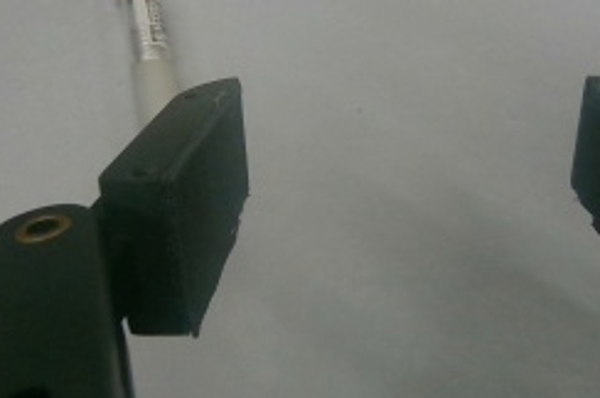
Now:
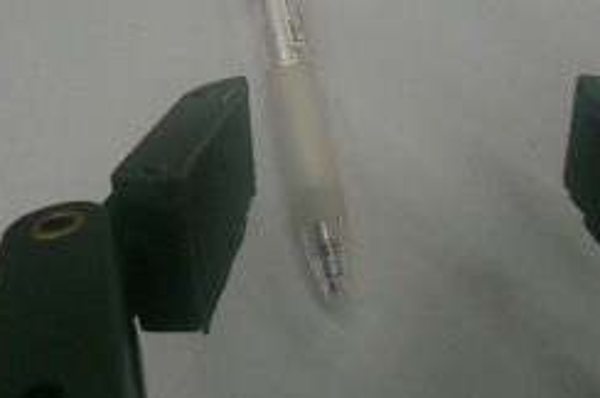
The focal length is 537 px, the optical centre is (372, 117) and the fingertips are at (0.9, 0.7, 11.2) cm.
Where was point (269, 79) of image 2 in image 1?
[133, 74]
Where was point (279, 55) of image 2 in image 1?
[142, 52]
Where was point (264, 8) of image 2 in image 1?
[131, 16]
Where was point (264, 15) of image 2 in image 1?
[130, 22]
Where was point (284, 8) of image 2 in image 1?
[146, 15]
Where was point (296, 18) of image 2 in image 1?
[156, 22]
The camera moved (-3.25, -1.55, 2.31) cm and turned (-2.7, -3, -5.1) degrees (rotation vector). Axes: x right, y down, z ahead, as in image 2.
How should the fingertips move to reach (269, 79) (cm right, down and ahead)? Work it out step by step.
Match in image 1: (133, 74)
Lens distortion: small
Corrected for the turn = (133, 74) rotated by (2.7, 3, 5.1) degrees = (170, 30)
Shift in x = 170 - 269 = -99 px
Pixels from centre = 170 - 372 = -202 px
Depth = (focal length * move right - pixels from centre * move ahead) / shift = (537 * (-3.25) - (-202) * 2.31) / (-99) = (-1745.25 - (-466.62)) / (-99) = -1278.63 / (-99) = 12.9 cm
Right of the camera = (x - centre x) * depth / focal length = (269 - 372) * 12.9 / 537 = -2.5 cm
Down from the camera = (y - centre y) * depth / focal length = (79 - 117) * 12.9 / 537 = -0.9 cm
Offset = (right, down, depth) - fingertips = (-2.5, -0.9, 12.9) - (0.9, 0.7, 11.2) = (-3.4, -1.6, 1.7) cm
If I closed now, would that point be between the fingertips? no
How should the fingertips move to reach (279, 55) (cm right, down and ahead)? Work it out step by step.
Match in image 1: (142, 52)
Lens distortion: small
Corrected for the turn = (142, 52) rotated by (2.7, 3, 5.1) degrees = (181, 9)
Shift in x = 181 - 279 = -98 px
Pixels from centre = 181 - 372 = -191 px
Depth = (focal length * move right - pixels from centre * move ahead) / shift = (537 * (-3.25) - (-191) * 2.31) / (-98) = (-1745.25 - (-441.21)) / (-98) = -1304.04 / (-98) = 13.3 cm
Right of the camera = (x - centre x) * depth / focal length = (279 - 372) * 13.3 / 537 = -2.3 cm
Down from the camera = (y - centre y) * depth / focal length = (55 - 117) * 13.3 / 537 = -1.5 cm
Offset = (right, down, depth) - fingertips = (-2.3, -1.5, 13.3) - (0.9, 0.7, 11.2) = (-3.2, -2.2, 2.1) cm
If I closed now, would that point be between the fingertips? no
